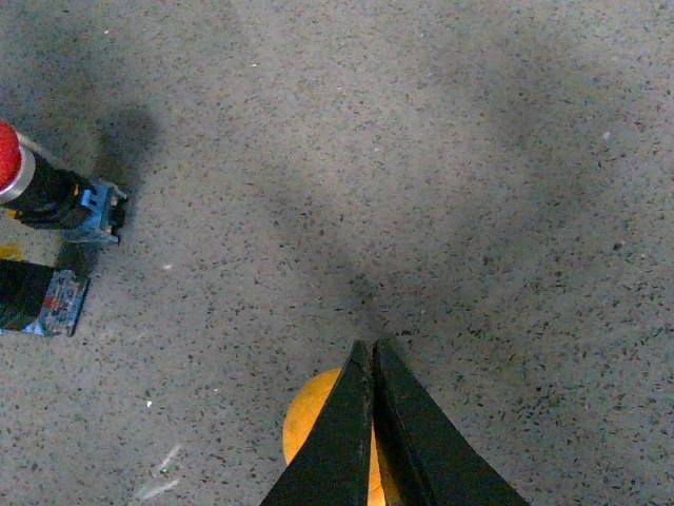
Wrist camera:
<question>How far is the spot at pixel <240, 253> from me, looking through this camera?</question>
<answer>Maybe 23.0 centimeters.</answer>
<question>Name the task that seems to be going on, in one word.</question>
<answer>Grasping</answer>
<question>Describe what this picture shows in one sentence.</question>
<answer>A dark gripper reaches over a round orange object on a speckled grey surface, with a few dark objects, one with a red and white end, at the left edge.</answer>
